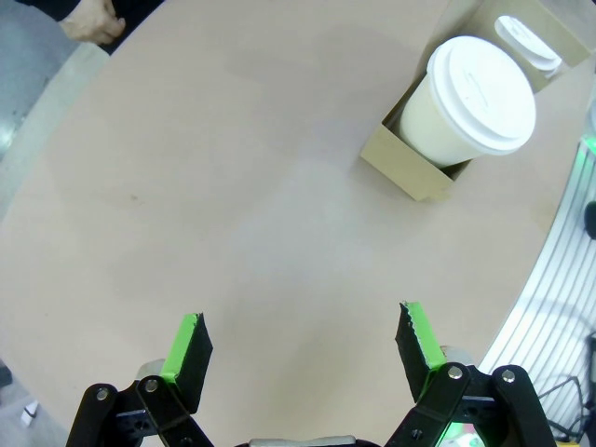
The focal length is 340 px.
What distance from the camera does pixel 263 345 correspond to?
0.341m

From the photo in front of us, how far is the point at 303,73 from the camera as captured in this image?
1.222 ft

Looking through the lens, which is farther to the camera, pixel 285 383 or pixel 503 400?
pixel 285 383

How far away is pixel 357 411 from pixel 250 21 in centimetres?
49.1

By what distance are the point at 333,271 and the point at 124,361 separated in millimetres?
264

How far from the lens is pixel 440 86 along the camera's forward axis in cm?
18.5

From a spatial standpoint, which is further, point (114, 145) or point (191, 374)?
point (114, 145)

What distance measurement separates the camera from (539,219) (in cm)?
35.9

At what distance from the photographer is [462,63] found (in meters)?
0.181

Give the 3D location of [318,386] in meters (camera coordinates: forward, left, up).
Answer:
(0.336, -0.022, -0.169)

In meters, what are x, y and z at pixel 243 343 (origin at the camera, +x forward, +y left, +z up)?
(0.341, 0.057, -0.121)

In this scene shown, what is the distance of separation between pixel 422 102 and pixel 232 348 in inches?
11.63

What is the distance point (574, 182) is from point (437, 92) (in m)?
0.584

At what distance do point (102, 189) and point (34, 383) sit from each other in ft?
0.959

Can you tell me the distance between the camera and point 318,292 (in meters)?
0.347

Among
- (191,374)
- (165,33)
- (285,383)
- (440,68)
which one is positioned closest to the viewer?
(191,374)

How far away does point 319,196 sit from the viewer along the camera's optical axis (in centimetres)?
35.7

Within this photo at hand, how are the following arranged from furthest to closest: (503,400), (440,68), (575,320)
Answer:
(575,320) → (440,68) → (503,400)

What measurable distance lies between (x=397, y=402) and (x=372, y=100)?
0.349m

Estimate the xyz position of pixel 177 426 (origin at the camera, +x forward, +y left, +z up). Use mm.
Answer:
(76, 32, -53)

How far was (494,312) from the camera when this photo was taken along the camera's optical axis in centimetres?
34.6

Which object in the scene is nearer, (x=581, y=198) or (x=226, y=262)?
(x=226, y=262)

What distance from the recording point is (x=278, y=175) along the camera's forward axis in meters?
0.359
